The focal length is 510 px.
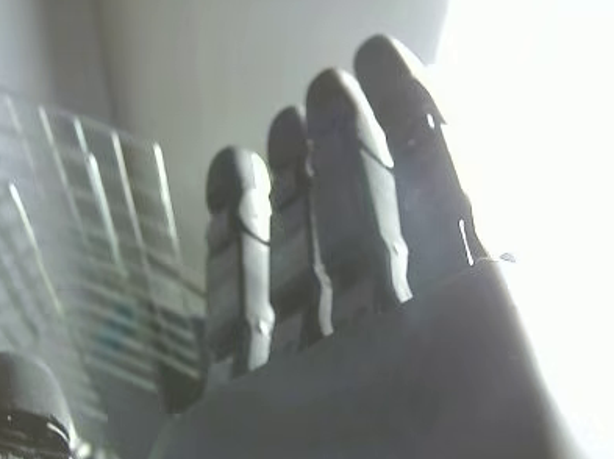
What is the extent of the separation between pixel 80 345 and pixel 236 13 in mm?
362

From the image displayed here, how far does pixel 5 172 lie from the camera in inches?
14.28

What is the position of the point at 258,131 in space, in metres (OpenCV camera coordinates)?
(-0.042, -0.084, 0.441)

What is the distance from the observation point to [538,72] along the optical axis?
0.37 metres

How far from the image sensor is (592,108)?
0.38m

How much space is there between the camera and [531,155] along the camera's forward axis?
1.348ft

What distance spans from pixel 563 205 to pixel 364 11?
9.03 inches

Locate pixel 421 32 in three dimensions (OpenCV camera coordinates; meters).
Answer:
(0.080, -0.140, 0.370)

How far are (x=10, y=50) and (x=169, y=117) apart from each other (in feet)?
0.45

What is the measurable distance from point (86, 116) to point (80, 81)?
29 mm

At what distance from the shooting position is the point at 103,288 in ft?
1.69

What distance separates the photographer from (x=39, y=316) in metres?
0.45

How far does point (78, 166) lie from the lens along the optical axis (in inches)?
16.73

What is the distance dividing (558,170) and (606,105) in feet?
0.20

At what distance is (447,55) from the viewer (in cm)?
37.5

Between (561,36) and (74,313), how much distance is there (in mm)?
473

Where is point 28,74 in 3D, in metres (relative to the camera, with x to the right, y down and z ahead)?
(-0.196, -0.109, 0.354)

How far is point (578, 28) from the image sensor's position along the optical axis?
351 mm
